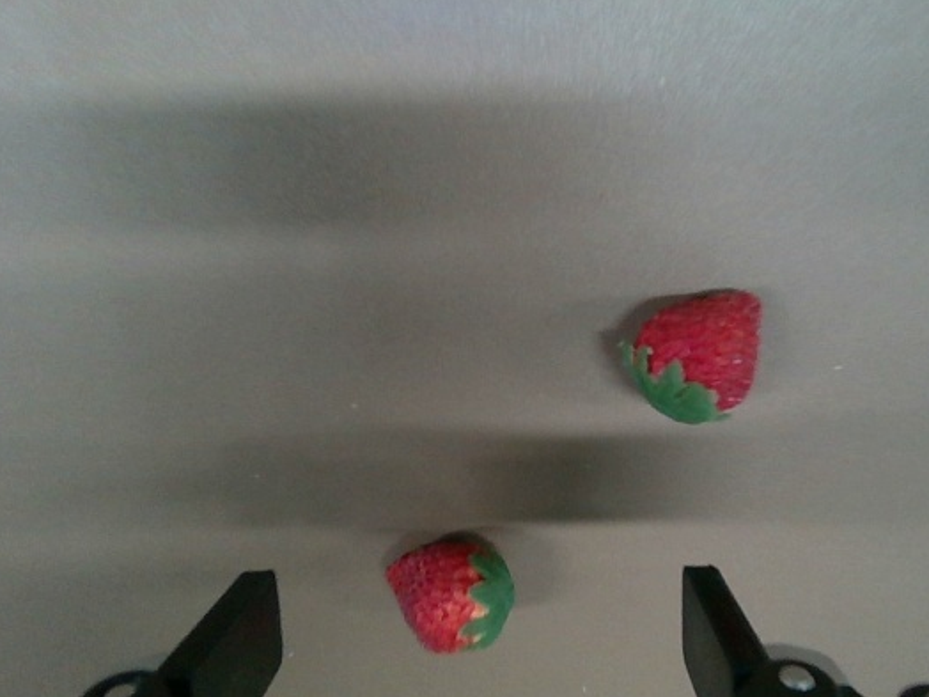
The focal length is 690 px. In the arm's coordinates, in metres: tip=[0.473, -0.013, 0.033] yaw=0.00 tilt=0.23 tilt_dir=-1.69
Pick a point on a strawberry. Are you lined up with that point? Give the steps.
Strawberry: pixel (452, 595)
Going straight down, the gripper lands at: (493, 483)
Offset right in the picture: about -0.011 m
Offset up in the picture: about -0.023 m
Picture right, in the arm's axes = (cos(yaw), sin(yaw)) = (cos(0.00), sin(0.00)) = (1.000, 0.000)
Picture up, in the arm's axes = (-sin(yaw), cos(yaw)) = (0.000, 1.000)
Move = offset right * picture right + offset up * picture up = -0.011 * (1.000, 0.000) + (-0.023) * (0.000, 1.000) = (-0.011, -0.023) m
Target = tip + move = (0.473, -0.013) + (-0.011, -0.023) = (0.462, -0.036) m
Length of the move = sqrt((-0.011)^2 + (-0.023)^2) = 0.025 m
Lined up (within 0.02 m)? 0.025 >= 0.02, so no
